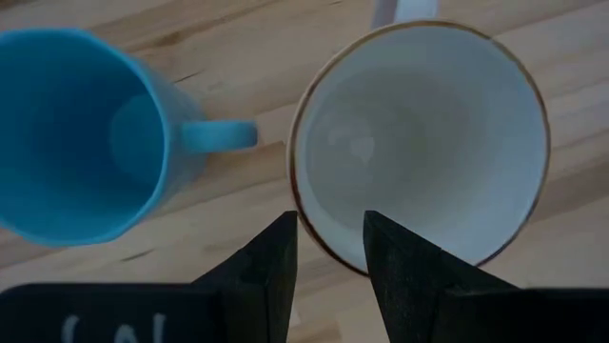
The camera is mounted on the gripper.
- Measured from the gripper's fingertips, which is farther: the smooth blue mug at (107, 137) or the pale mug at (420, 144)?
Options: the smooth blue mug | the pale mug
- the smooth blue mug
- depth relative to the camera, the handle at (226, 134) vs the smooth blue mug at (107, 137): farther or closer?
Options: farther | closer
- closer
- Without moving the handle, would the gripper need to be moved left to get in line with it?
Options: Yes | No
- Yes
- Quick one: down or up in the image to get the gripper clear of the handle?
Options: down | up
- down
